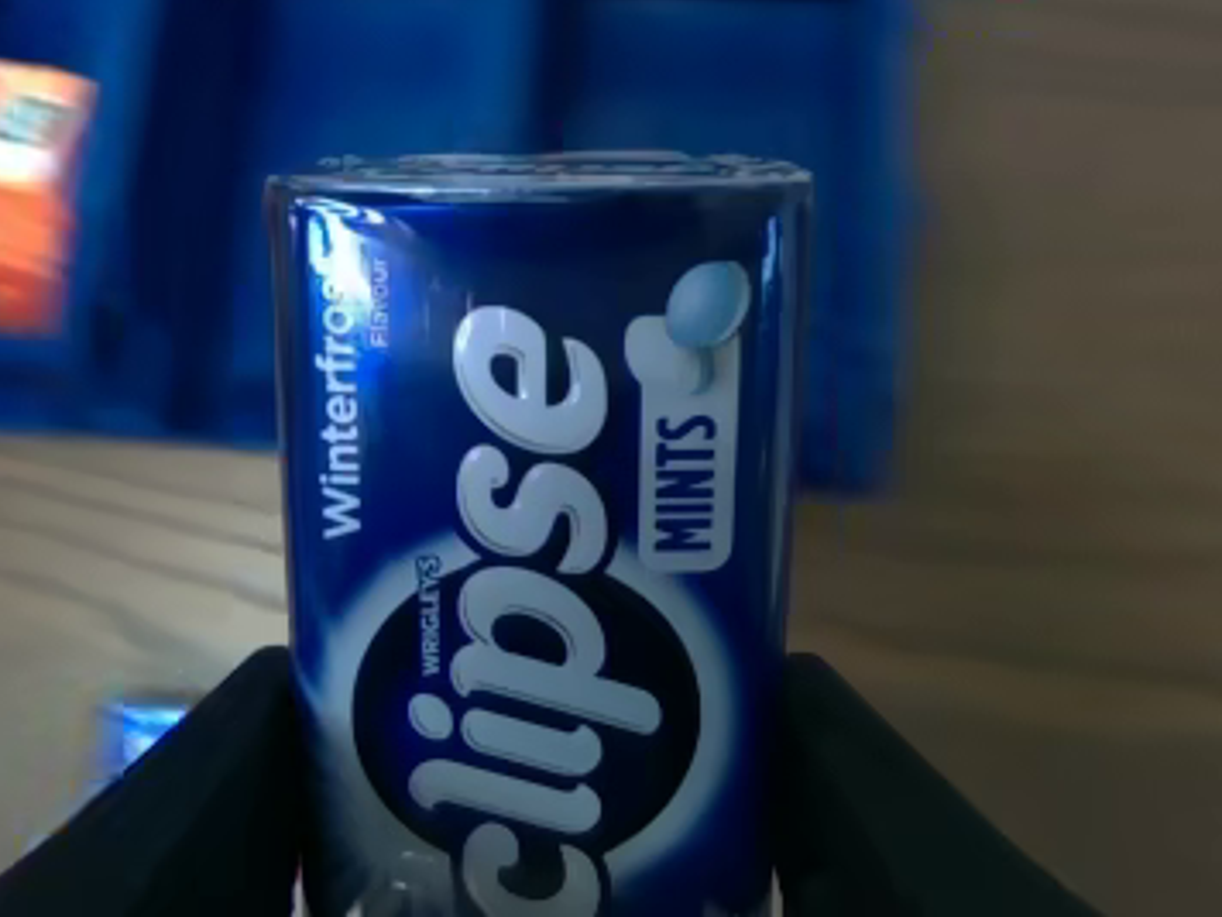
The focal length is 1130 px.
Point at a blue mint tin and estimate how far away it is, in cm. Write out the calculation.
Location: (537, 472)
Edges: (290, 535), (787, 535)
Size in the image = 787 - 290 = 497 px
Physical size ≈ 3.3 cm
Distance = focal length * physical size / size in the image = 1130 * 3.3 / 497 = 7.5 cm
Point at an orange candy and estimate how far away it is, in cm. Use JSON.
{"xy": [18, 194], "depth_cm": 31.9}
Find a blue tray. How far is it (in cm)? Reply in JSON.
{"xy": [228, 317], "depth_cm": 34.4}
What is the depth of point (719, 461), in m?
0.073
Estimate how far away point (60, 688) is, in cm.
33.6
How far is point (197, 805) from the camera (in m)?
0.066
